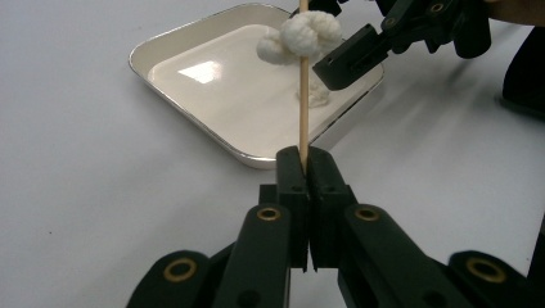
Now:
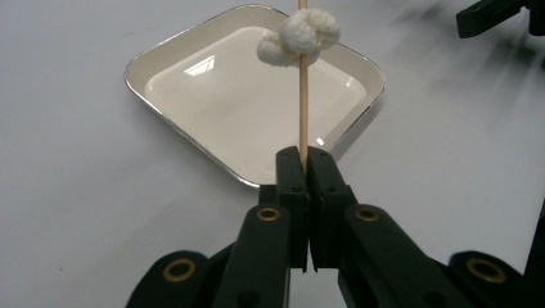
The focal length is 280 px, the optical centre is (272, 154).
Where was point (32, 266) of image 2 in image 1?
[26, 229]
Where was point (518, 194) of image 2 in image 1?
[522, 179]
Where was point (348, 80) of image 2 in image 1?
hidden
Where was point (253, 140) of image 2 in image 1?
[253, 122]
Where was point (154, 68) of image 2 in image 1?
[159, 56]
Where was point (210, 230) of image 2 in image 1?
[206, 202]
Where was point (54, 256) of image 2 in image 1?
[49, 220]
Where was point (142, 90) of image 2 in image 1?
[146, 74]
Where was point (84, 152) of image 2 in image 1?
[86, 128]
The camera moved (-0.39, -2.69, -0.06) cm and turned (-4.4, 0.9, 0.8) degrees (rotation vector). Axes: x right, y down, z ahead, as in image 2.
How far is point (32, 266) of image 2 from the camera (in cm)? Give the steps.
In image 1: (26, 229)
Lens distortion: small
With the camera's turn undone = (26, 229) rotated by (4.4, -0.9, -0.8) degrees = (24, 211)
Parallax in y = 211 - 266 = -55 px
Pixels from centre = 211 - 154 = 57 px
Depth = (focal length * move down - pixels from centre * move ahead) / parallax = (280 * (-2.69) - 57 * (-0.06)) / (-55) = (-753.2 - (-3.42)) / (-55) = -749.78 / (-55) = 13.6 cm
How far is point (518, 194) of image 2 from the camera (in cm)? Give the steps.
In image 1: (522, 179)
Lens distortion: small
With the camera's turn undone = (522, 179) rotated by (4.4, -0.9, -0.8) degrees = (514, 154)
Parallax in y = 154 - 194 = -40 px
Pixels from centre = 154 - 154 = 0 px
Depth = (focal length * move down - pixels from centre * move ahead) / parallax = (280 * (-2.69) - 0 * (-0.06)) / (-40) = (-753.2 - 0) / (-40) = -753.2 / (-40) = 18.8 cm
